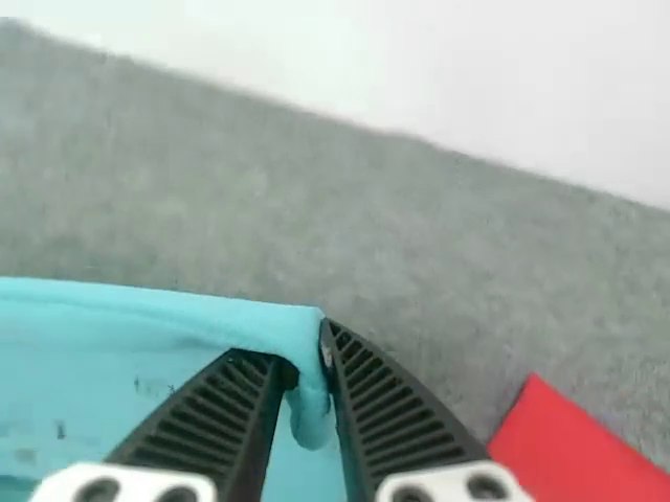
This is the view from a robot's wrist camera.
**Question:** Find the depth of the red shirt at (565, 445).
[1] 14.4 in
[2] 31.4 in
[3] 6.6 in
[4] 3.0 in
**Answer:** 1

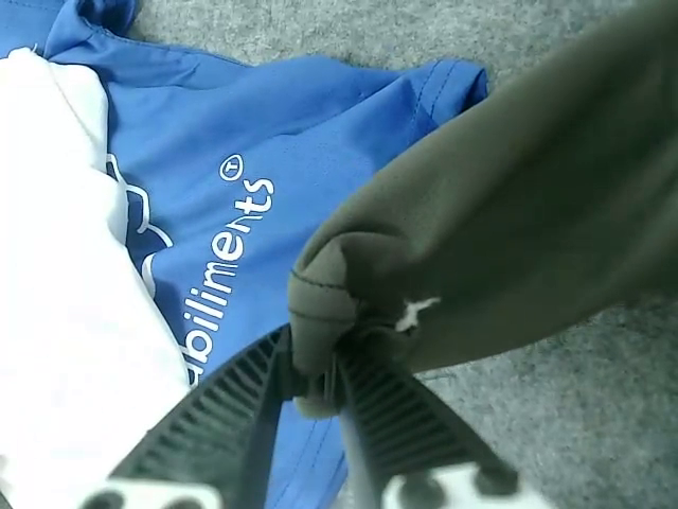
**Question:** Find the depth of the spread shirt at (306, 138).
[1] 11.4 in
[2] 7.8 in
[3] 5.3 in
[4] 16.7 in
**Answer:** 2

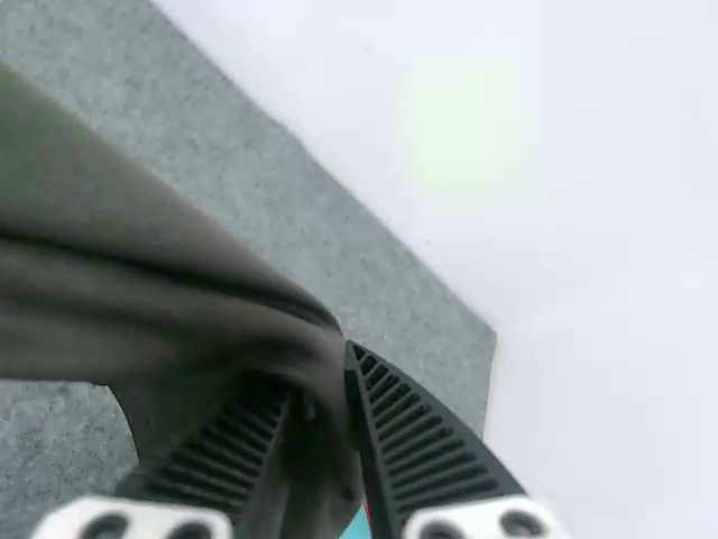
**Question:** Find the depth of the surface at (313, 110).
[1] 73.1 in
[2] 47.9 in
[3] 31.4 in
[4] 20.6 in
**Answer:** 4

